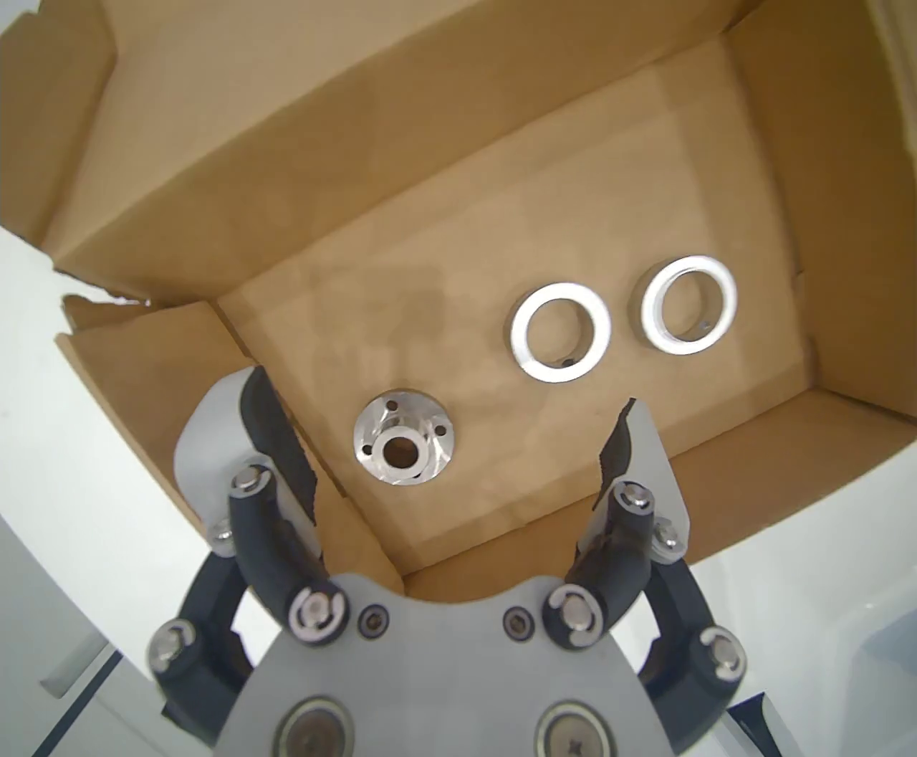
How wide do my fingers need to spread to hold the flanged hub? Roughly is fine. 55 millimetres
